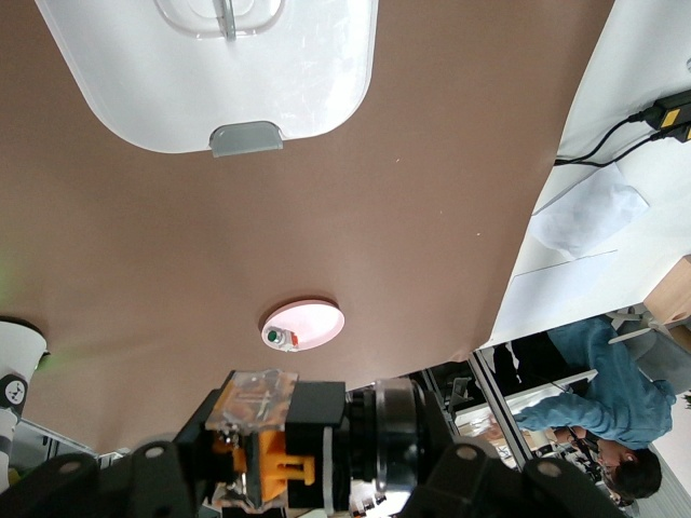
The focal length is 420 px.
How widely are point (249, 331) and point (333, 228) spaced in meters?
0.338

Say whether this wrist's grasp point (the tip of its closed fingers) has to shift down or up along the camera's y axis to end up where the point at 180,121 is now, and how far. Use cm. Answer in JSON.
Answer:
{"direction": "up", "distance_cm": 18.3}

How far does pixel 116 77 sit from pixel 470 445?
0.347 m

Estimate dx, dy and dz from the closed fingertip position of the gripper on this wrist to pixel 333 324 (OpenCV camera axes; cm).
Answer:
(-2.6, 7.5, 78.4)

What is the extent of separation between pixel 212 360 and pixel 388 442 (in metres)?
0.918

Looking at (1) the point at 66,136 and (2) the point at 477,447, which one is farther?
(1) the point at 66,136

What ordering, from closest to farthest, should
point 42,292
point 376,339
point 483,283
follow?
point 42,292 → point 483,283 → point 376,339

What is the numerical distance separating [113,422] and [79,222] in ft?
2.340

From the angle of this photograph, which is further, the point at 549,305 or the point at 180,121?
the point at 549,305

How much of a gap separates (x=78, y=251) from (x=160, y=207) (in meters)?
0.151

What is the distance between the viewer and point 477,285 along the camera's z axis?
1.012 meters

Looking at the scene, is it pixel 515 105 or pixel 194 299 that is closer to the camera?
pixel 515 105

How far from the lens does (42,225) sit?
0.575 meters

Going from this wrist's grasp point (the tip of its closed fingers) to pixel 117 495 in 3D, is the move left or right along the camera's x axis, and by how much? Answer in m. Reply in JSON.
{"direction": "left", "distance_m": 0.047}

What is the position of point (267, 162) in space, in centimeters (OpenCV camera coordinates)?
(-11.6, -14.3, 59.2)

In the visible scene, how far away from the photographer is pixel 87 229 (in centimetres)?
60.1

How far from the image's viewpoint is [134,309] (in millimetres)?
760

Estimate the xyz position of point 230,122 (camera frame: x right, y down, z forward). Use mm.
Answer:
(-104, -124, 366)

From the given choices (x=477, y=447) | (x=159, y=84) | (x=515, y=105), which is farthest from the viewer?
(x=515, y=105)

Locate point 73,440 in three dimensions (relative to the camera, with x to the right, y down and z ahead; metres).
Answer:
(-0.726, 0.468, 1.095)

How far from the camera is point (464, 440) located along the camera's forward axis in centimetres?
11.8

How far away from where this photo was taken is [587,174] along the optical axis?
31.61 inches

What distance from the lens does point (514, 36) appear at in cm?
54.1

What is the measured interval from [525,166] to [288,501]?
735 millimetres

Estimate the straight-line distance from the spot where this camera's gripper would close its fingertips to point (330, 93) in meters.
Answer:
0.297

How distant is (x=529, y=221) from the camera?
87.0 cm

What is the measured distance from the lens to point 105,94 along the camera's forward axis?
321 millimetres
